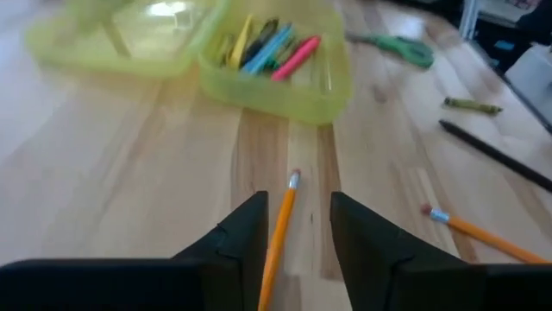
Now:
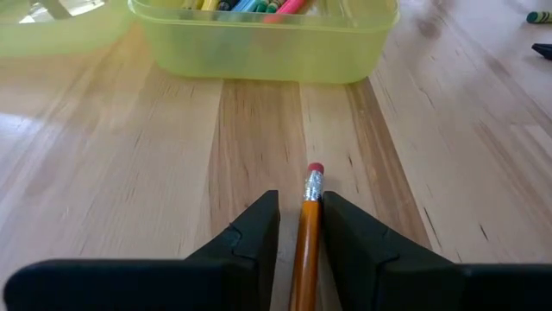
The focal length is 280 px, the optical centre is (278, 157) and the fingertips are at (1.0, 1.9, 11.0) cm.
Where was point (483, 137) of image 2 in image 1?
[391, 172]
